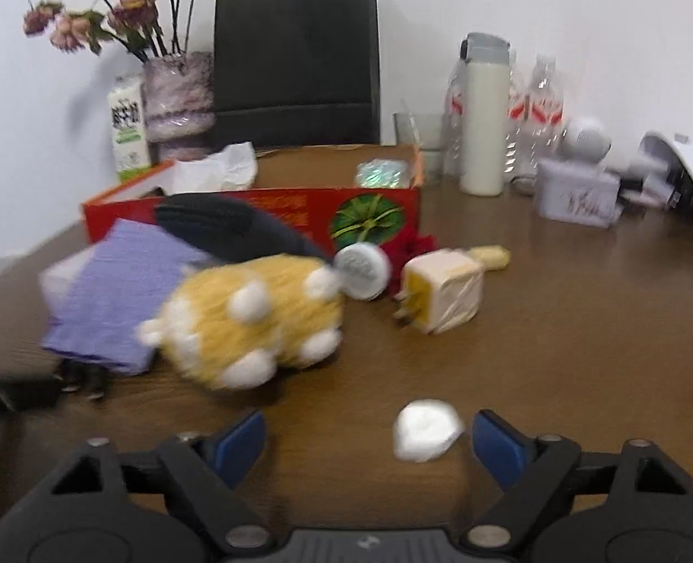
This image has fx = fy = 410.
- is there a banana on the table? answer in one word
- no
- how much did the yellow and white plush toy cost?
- can't tell from the photo
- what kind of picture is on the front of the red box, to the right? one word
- leaves
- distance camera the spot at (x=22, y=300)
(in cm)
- 32.8 cm
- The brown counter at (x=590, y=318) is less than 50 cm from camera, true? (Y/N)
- Y
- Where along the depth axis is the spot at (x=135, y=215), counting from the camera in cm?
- 33.0 cm
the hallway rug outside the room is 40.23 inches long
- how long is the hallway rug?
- 40.23 inches
